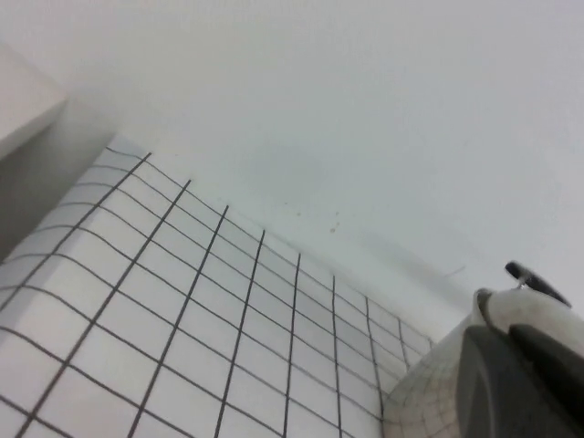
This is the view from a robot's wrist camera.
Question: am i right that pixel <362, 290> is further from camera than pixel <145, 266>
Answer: yes

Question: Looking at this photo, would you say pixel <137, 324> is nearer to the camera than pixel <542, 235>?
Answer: yes

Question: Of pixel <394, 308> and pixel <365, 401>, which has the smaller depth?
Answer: Looks like pixel <365, 401>.

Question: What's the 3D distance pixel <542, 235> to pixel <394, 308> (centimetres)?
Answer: I get 16.7 cm.

